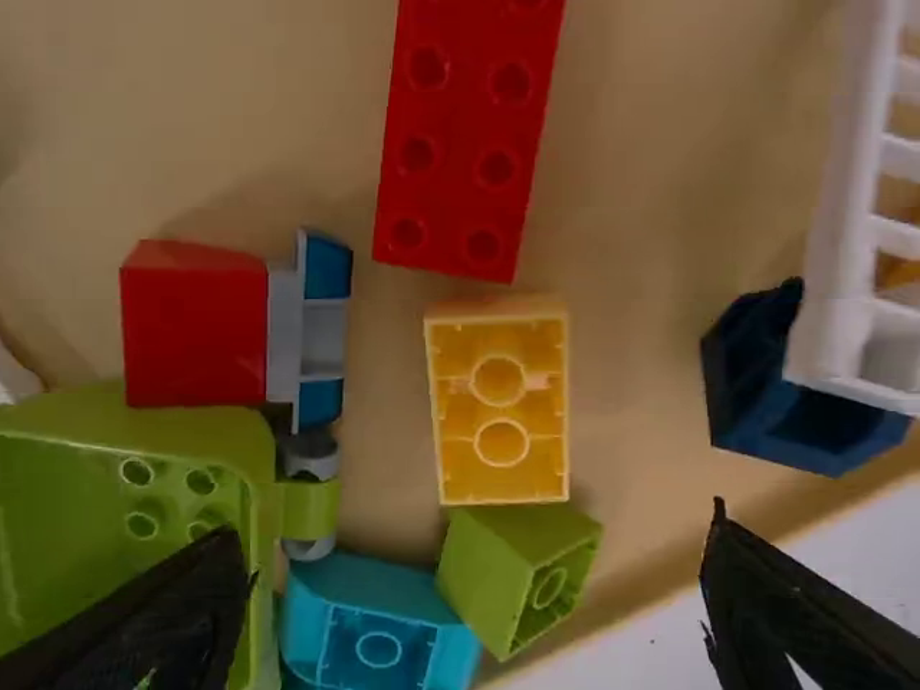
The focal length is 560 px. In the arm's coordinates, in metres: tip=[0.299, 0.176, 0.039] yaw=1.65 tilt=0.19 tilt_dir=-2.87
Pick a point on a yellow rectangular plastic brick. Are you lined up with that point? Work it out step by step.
Yellow rectangular plastic brick: at (500, 410)
Going straight down, the gripper lands at: (480, 447)
Error right in the image ≈ 0.005 m
Error up in the image ≈ 0.009 m
Image right, in the arm's axes = (cos(yaw), sin(yaw)) = (cos(1.65), sin(1.65)) = (-0.079, 0.997)
Image up, in the arm's axes = (-sin(yaw), cos(yaw)) = (-0.997, -0.079)
Move = error right · image right + error up · image up = 0.005 · (-0.079, 0.997) + 0.009 · (-0.997, -0.079) = (-0.009, 0.004) m
New position = tip + move = (0.299, 0.176) + (-0.009, 0.004) = (0.290, 0.180) m
Length of the move = √((-0.009)² + 0.004²) = 0.010 m
Lined up (within 0.02 m)? 0.010 < 0.02, so yes
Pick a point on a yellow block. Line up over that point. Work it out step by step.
Yellow block: at (500, 454)
Going straight down, the gripper lands at: (480, 447)
Error right in the image ≈ 0.005 m
Error up in the image ≈ -0.002 m
Image right, in the arm's axes = (cos(yaw), sin(yaw)) = (cos(1.65), sin(1.65)) = (-0.079, 0.997)
Image up, in the arm's axes = (-sin(yaw), cos(yaw)) = (-0.997, -0.079)
Move = error right · image right + error up · image up = 0.005 · (-0.079, 0.997) + (-0.002) · (-0.997, -0.079) = (0.002, 0.005) m
New position = tip + move = (0.299, 0.176) + (0.002, 0.005) = (0.301, 0.181) m
Length of the move = √(0.002² + 0.005²) = 0.005 m
Lined up already (within 0.02 m)? 0.005 < 0.02, so yes
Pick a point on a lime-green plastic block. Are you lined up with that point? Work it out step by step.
Lime-green plastic block: at (498, 574)
Going straight down, the gripper lands at: (480, 447)
Error right in the image ≈ 0.004 m
Error up in the image ≈ -0.035 m
Image right, in the arm's axes = (cos(yaw), sin(yaw)) = (cos(1.65), sin(1.65)) = (-0.079, 0.997)
Image up, in the arm's axes = (-sin(yaw), cos(yaw)) = (-0.997, -0.079)
Move = error right · image right + error up · image up = 0.004 · (-0.079, 0.997) + (-0.035) · (-0.997, -0.079) = (0.035, 0.007) m
New position = tip + move = (0.299, 0.176) + (0.035, 0.007) = (0.334, 0.183) m
Length of the move = √(0.035² + 0.007²) = 0.036 m
Lined up (within 0.02 m)? 0.036 ≥ 0.02, so no
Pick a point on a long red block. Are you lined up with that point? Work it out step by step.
Long red block: at (463, 158)
Going straight down, the gripper lands at: (480, 447)
Error right in the image ≈ -0.004 m
Error up in the image ≈ 0.066 m
Image right, in the arm's axes = (cos(yaw), sin(yaw)) = (cos(1.65), sin(1.65)) = (-0.079, 0.997)
Image up, in the arm's axes = (-sin(yaw), cos(yaw)) = (-0.997, -0.079)
Move = error right · image right + error up · image up = -0.004 · (-0.079, 0.997) + 0.066 · (-0.997, -0.079) = (-0.065, -0.009) m
New position = tip + move = (0.299, 0.176) + (-0.065, -0.009) = (0.234, 0.167) m
Length of the move = √((-0.065)² + (-0.009)²) = 0.066 m
Lined up (within 0.02 m)? 0.066 ≥ 0.02, so no
